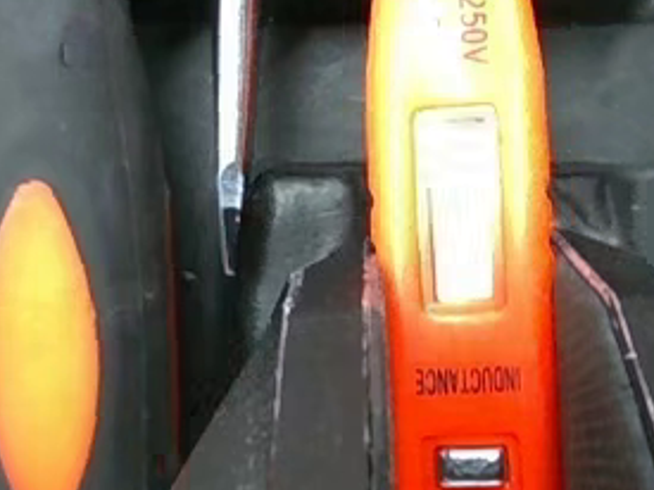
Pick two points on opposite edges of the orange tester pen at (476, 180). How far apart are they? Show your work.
Real span ≈ 1.8 cm
Opposite edges: (366, 187), (549, 177)
Apparent span = √((549 - 366)² + (187 - 177)²) = 183 px
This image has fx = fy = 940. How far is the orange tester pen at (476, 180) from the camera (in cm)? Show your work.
Depth = focal length × real span / apparent span = 940 × 1.8 / 183 = 9.2 cm
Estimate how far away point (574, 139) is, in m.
0.12
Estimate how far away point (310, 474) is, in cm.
6.3
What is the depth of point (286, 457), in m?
0.06
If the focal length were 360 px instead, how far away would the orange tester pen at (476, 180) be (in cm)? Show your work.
Depth = focal length × real span / apparent span = 360 × 1.8 / 183 = 3.5 cm
